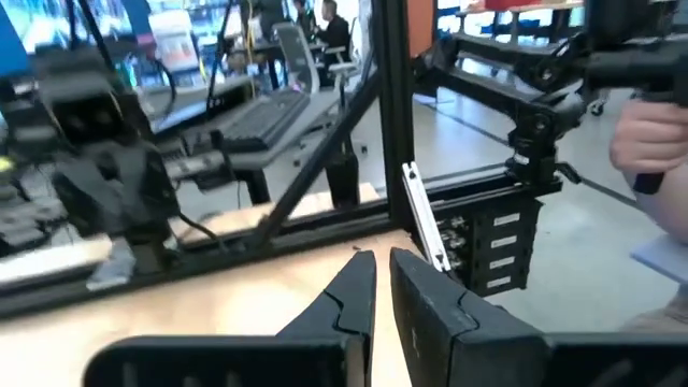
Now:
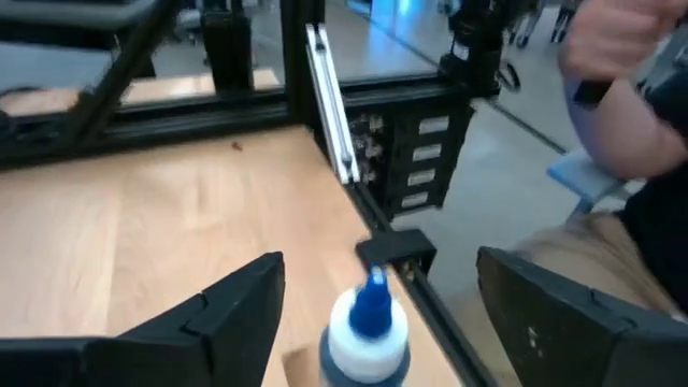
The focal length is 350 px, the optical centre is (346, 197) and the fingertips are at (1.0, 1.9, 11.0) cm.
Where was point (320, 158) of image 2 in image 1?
[418, 253]
